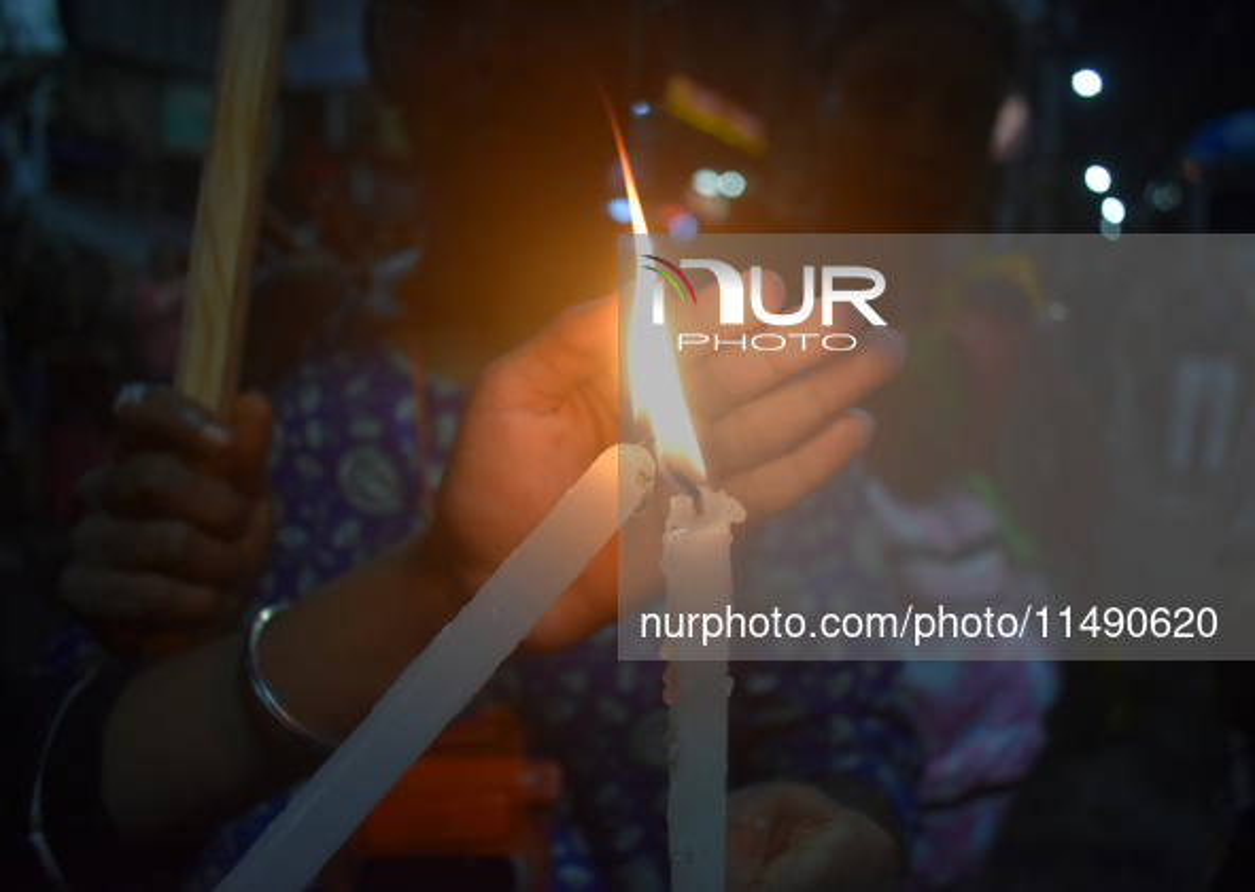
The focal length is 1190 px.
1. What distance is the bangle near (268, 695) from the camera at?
It's about 44.7cm away.
